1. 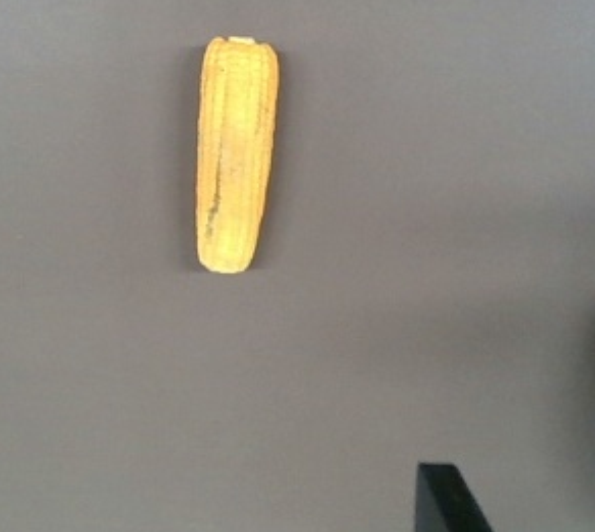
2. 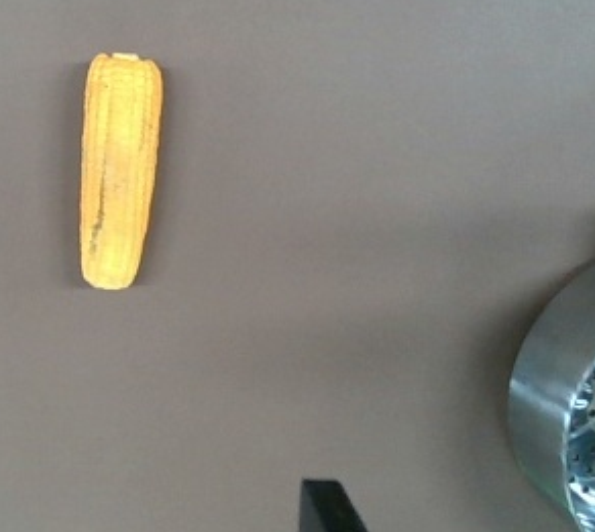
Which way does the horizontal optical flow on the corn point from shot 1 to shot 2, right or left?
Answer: left
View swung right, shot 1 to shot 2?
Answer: yes
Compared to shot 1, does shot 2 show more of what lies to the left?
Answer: no
